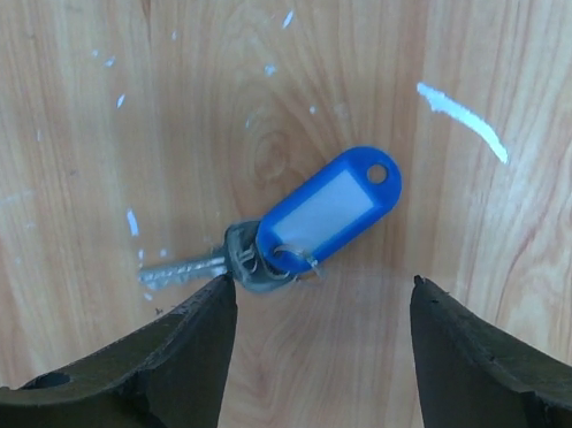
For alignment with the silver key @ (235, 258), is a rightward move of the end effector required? No
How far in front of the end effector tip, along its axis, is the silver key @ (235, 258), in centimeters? 1.0cm
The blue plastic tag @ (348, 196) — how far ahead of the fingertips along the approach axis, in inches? 0.6in
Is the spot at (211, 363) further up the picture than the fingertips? No
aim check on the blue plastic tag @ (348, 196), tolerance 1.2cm No
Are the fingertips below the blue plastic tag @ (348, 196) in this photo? Yes
